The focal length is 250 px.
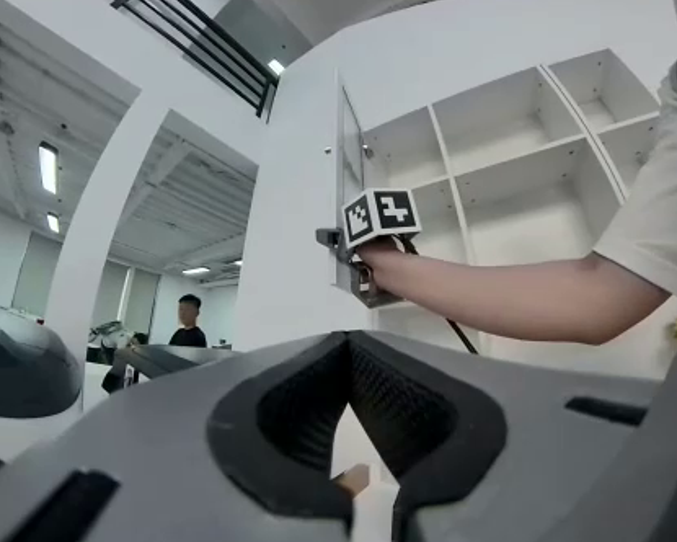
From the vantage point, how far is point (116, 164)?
3.046 ft

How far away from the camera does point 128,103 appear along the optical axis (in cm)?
102.9

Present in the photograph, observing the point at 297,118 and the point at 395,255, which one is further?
the point at 297,118

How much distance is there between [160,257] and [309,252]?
545.3cm

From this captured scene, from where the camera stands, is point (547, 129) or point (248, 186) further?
point (248, 186)

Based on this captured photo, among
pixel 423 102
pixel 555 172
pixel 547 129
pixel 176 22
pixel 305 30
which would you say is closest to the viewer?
pixel 555 172

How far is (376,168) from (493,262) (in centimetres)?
55.3

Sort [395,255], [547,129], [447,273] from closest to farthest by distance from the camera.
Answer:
[447,273] < [395,255] < [547,129]

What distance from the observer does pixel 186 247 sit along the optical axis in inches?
172.22

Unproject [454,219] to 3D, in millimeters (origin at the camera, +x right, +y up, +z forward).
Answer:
(431, 177, 847)

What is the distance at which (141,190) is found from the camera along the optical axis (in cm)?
219.4

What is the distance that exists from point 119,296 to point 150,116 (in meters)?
6.113

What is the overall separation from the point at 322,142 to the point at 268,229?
2.102ft

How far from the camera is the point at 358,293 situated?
377 millimetres

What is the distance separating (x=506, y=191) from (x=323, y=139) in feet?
3.639

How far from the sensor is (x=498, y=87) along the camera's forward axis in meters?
0.593

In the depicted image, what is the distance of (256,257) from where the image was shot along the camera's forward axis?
148.8cm

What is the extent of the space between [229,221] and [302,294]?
2.613 metres

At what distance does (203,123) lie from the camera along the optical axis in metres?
1.341

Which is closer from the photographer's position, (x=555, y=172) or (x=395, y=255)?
(x=395, y=255)

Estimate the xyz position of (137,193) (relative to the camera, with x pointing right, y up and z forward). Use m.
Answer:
(-2.311, 0.766, 2.270)

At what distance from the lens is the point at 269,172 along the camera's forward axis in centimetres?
163.9

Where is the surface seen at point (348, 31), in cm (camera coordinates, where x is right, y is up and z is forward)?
(8.7, 215.4, 157.8)
